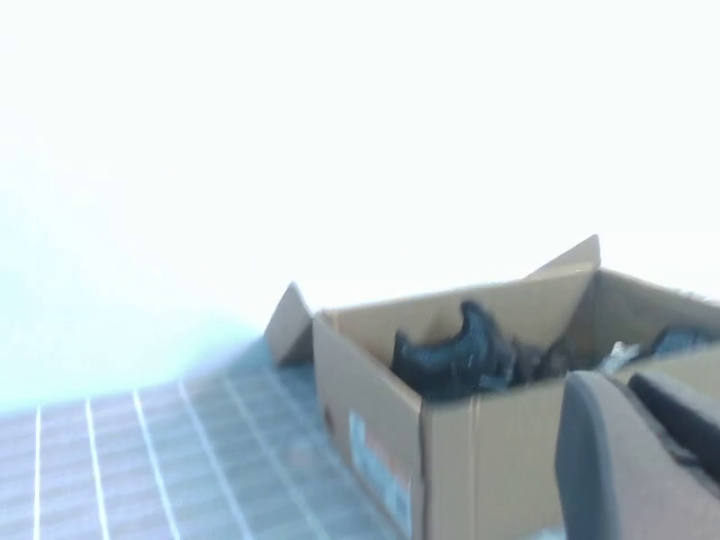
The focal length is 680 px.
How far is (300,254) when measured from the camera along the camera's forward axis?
758 mm

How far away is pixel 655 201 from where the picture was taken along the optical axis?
3.084 feet

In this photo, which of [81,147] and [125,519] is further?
[81,147]

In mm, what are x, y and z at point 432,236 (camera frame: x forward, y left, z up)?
(818, -92, 58)

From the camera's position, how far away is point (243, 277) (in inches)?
29.13

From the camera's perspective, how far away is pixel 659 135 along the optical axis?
90.5cm

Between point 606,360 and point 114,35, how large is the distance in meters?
0.538

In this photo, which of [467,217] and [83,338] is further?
[467,217]

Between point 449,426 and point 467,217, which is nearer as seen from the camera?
point 449,426

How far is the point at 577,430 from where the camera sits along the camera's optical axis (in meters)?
0.093

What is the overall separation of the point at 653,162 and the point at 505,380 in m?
0.485

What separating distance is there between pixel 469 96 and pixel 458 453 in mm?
470

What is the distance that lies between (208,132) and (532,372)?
1.257 feet

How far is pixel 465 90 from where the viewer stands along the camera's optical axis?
77.0 centimetres

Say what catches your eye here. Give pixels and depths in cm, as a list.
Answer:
- bluish label (376,468): 51.6 cm

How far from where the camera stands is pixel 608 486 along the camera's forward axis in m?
0.073

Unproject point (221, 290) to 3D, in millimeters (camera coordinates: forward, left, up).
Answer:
(735, 146, -6)

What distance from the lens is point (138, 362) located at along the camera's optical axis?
0.727 meters
